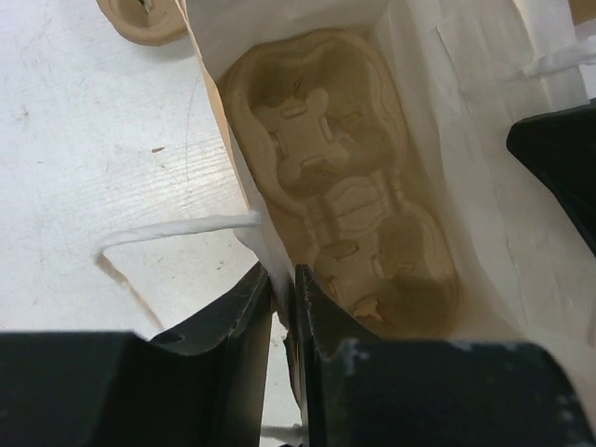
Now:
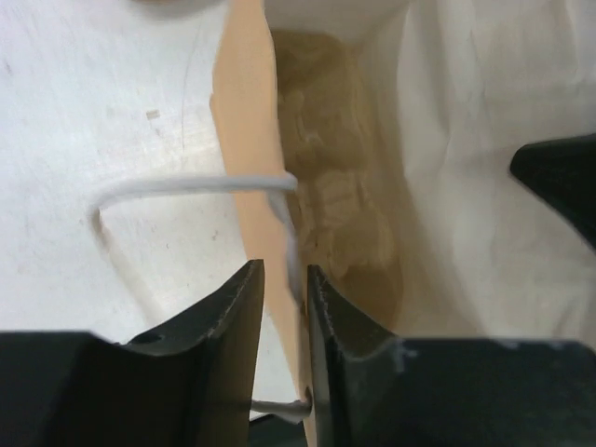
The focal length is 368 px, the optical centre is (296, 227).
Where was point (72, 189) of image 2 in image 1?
[83, 224]
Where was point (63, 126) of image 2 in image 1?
[75, 164]
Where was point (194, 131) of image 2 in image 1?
[197, 165]
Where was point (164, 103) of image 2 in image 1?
[168, 138]
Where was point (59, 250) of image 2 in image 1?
[71, 282]
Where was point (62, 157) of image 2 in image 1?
[74, 194]
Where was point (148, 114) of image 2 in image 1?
[153, 150]
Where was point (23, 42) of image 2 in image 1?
[40, 89]
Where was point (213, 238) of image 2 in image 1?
[219, 269]
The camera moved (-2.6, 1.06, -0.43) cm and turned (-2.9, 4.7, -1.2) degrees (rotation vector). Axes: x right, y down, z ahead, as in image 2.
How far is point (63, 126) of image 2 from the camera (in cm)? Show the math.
Same point in image 1: (75, 164)
Lens distortion: small
With the camera's turn undone = (75, 164) rotated by (2.9, -4.7, 1.2) degrees = (31, 135)
Shift in x = 31 - 63 = -32 px
Pixels from centre = 31 - 296 = -265 px
Depth = (focal length * move right - pixels from centre * move ahead) / shift = (368 * (-2.6) - (-265) * (-0.43)) / (-32) = (-956.8 - 113.95) / (-32) = -1070.75 / (-32) = 33.5 cm
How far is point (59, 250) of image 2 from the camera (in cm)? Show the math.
Same point in image 1: (71, 282)
Lens distortion: small
With the camera's turn undone = (71, 282) rotated by (2.9, -4.7, 1.2) degrees = (28, 260)
Shift in x = 28 - 59 = -31 px
Pixels from centre = 28 - 296 = -268 px
Depth = (focal length * move right - pixels from centre * move ahead) / shift = (368 * (-2.6) - (-268) * (-0.43)) / (-31) = (-956.8 - 115.24) / (-31) = -1072.04 / (-31) = 34.6 cm
